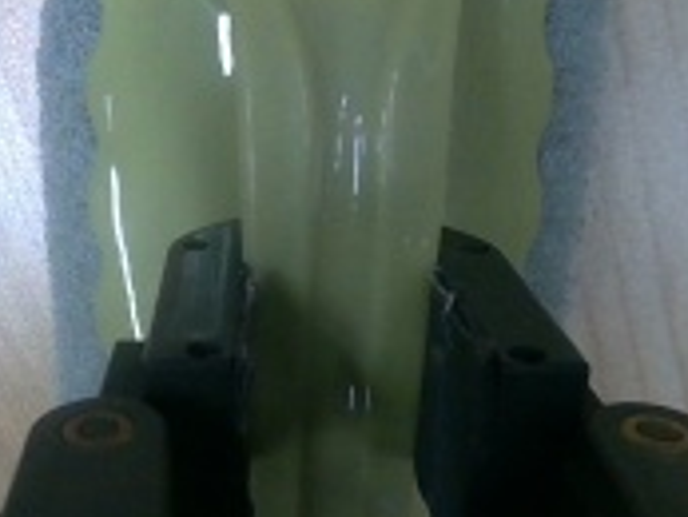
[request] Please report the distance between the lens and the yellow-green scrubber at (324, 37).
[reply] 8.6 cm.
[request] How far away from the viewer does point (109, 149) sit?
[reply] 10.1 cm.
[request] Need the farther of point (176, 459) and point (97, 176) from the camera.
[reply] Point (97, 176).
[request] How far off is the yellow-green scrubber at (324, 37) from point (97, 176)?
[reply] 3.7 cm.
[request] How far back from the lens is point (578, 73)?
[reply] 15.2 cm.
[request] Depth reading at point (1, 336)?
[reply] 15.5 cm.
